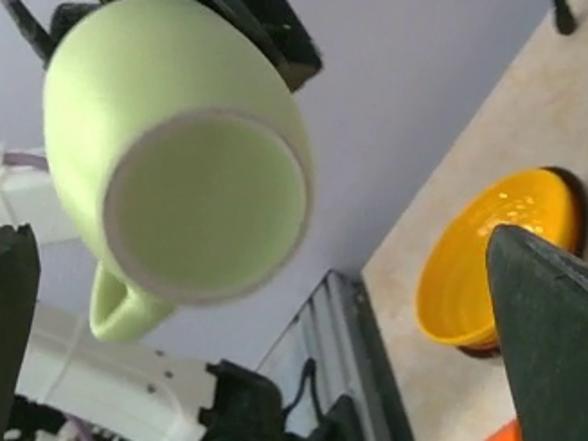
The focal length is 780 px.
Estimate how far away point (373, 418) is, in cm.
64.5
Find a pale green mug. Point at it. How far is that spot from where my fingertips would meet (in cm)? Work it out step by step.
Where the fingertips would meet: at (256, 238), depth ~ 14.9 cm
Pale green mug: at (178, 152), depth ~ 19.2 cm
Ahead = object depth - fingertip depth = 19.2 - 14.9 = 4.3 cm
Right of the fingertips ~ -2.0 cm
Down from the fingertips ~ -1.5 cm
Straight-line distance = sqrt(ahead**2 + right**2 + down**2) = sqrt(4.3**2 + (-2.0)**2 + (-1.5)**2) = 5.0 cm
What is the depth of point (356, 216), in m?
0.879
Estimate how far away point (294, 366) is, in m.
0.856
